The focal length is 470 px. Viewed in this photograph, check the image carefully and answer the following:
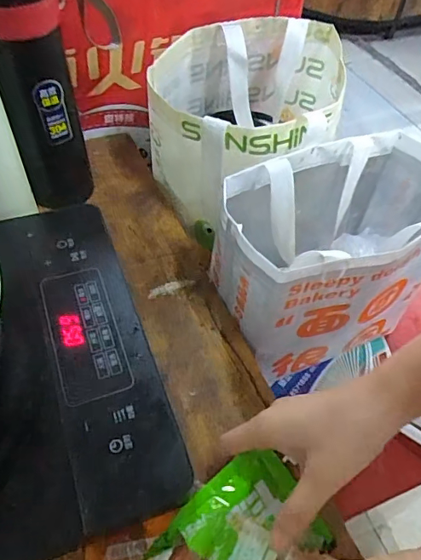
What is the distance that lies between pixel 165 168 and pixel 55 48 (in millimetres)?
166

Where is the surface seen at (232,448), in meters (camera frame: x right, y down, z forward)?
(0.015, 0.116, 0.326)

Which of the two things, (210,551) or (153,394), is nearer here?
(210,551)

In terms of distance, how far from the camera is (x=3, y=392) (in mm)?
323

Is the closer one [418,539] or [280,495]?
[280,495]

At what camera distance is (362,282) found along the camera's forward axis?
37.9cm

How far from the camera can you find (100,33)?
1.623ft

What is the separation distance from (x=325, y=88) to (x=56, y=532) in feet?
1.845

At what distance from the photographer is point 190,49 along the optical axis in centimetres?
54.1

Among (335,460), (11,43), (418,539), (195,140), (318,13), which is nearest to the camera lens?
(335,460)

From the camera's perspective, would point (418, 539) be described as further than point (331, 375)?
Yes

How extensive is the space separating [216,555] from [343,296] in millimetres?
214

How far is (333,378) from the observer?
529mm

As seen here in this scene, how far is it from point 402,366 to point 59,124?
36.4cm

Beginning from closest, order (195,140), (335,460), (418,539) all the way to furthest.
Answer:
(335,460) < (195,140) < (418,539)

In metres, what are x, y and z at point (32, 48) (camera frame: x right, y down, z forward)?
(-0.145, -0.189, 0.392)

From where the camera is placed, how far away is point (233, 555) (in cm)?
29.5

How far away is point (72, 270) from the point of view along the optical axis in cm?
39.6

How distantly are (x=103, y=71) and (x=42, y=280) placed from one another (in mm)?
286

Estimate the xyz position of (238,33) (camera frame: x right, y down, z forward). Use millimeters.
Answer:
(31, -278, 533)

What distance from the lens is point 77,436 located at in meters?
0.315

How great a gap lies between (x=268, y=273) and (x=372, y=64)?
2.358 metres

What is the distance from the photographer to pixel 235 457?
12.80 inches
